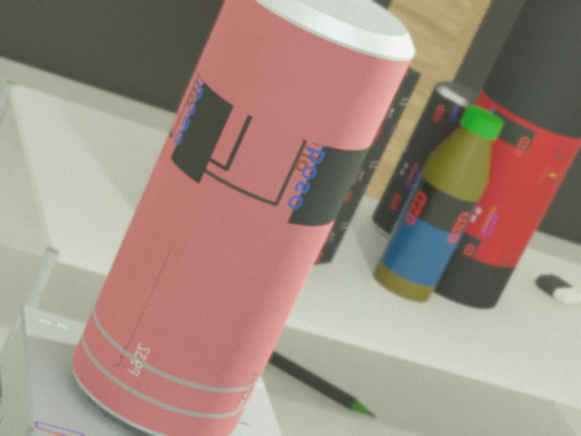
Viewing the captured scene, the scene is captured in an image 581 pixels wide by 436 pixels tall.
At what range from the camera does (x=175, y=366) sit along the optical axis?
48.0cm

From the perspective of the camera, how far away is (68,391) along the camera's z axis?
49.8cm

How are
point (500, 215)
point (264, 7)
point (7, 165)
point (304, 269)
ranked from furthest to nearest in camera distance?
point (7, 165), point (500, 215), point (304, 269), point (264, 7)

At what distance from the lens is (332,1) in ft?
1.534

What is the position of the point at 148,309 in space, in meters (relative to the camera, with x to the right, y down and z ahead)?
(-0.040, 0.025, 0.478)

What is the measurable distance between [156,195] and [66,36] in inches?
128.42

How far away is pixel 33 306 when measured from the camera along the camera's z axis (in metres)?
1.124

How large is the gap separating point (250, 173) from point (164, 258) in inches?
1.41

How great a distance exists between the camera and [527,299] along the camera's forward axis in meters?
1.427

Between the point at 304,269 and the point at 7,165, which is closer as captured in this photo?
the point at 304,269

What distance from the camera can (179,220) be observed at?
0.470 metres

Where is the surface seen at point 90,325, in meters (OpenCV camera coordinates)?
(-0.058, 0.031, 0.498)

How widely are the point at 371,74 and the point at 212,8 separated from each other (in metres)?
3.313

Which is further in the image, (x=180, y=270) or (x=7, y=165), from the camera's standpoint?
(x=7, y=165)

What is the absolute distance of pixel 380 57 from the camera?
0.454 m

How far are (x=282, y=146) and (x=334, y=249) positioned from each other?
84.4cm

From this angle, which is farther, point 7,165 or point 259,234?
point 7,165

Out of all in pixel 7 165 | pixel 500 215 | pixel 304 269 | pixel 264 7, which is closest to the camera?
pixel 264 7

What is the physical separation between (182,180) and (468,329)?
85.7 centimetres

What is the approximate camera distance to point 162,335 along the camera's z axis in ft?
1.568

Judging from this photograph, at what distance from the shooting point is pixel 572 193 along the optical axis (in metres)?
4.162

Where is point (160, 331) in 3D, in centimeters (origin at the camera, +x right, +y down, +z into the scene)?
(-3.6, 3.2, 47.8)
